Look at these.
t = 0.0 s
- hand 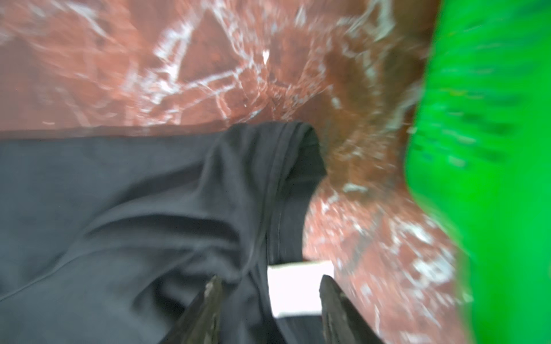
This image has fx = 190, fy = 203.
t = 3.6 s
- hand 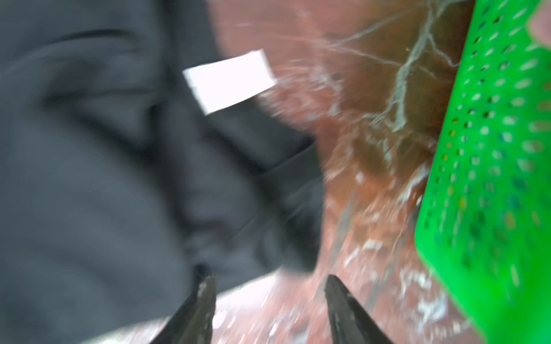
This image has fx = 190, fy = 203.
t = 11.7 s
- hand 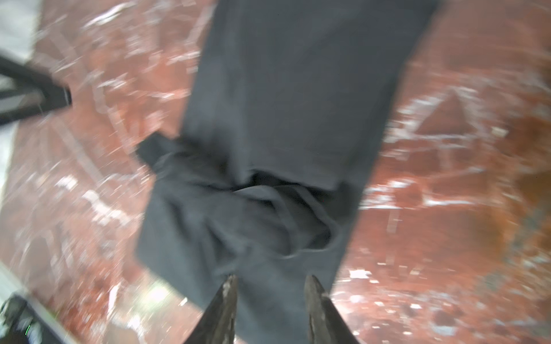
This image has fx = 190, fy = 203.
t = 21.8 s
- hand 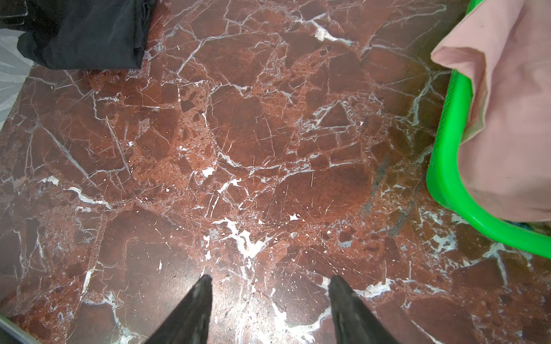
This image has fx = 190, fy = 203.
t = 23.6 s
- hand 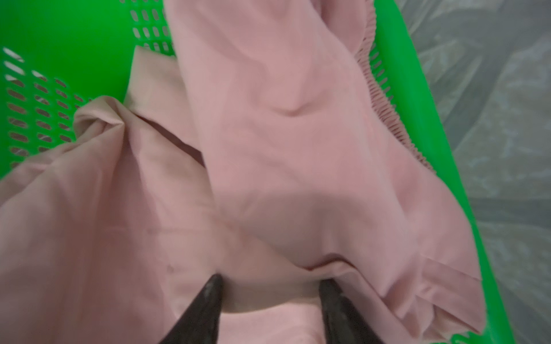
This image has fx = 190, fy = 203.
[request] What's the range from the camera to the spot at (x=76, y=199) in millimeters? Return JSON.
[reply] {"value_mm": 105}
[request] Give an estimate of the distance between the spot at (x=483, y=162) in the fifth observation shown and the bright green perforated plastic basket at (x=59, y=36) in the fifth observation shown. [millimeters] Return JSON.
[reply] {"value_mm": 329}
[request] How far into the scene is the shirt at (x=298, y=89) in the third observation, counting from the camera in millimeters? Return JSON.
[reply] {"value_mm": 211}
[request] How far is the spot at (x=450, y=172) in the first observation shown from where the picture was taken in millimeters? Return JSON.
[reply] {"value_mm": 80}
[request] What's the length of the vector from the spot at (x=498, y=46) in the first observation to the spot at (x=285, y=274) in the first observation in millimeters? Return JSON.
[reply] {"value_mm": 145}
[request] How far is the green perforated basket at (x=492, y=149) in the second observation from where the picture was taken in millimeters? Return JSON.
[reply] {"value_mm": 91}
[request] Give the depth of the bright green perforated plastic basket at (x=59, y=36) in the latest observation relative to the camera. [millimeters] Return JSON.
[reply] {"value_mm": 119}
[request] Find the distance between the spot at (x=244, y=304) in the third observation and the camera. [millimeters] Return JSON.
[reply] {"value_mm": 193}
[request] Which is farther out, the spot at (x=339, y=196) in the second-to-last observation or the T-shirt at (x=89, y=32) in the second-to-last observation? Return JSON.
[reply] {"value": "T-shirt at (x=89, y=32) in the second-to-last observation"}
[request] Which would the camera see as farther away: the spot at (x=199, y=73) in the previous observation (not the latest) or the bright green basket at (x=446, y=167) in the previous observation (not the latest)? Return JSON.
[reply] {"value": "spot at (x=199, y=73) in the previous observation (not the latest)"}
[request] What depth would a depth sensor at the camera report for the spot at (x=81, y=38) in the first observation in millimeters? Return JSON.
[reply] {"value_mm": 131}
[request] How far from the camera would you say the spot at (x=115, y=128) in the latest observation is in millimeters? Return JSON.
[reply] {"value_mm": 127}
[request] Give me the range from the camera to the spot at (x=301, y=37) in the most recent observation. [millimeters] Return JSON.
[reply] {"value_mm": 85}
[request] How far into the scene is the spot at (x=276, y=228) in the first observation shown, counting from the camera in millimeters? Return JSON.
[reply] {"value_mm": 134}
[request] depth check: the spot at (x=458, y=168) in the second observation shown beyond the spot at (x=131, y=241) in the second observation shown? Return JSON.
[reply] {"value": false}
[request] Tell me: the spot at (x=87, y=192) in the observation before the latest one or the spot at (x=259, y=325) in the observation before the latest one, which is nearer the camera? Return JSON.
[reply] {"value": "spot at (x=259, y=325) in the observation before the latest one"}
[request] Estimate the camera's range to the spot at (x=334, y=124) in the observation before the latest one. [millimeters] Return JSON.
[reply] {"value_mm": 297}
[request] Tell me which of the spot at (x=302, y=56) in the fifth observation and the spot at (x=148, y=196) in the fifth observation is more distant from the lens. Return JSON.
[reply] {"value": "spot at (x=148, y=196) in the fifth observation"}
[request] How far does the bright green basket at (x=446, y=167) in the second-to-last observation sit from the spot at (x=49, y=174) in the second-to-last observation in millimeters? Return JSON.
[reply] {"value_mm": 644}
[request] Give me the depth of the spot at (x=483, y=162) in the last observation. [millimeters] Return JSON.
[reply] {"value_mm": 170}
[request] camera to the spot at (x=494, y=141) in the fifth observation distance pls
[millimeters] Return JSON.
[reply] {"value_mm": 161}
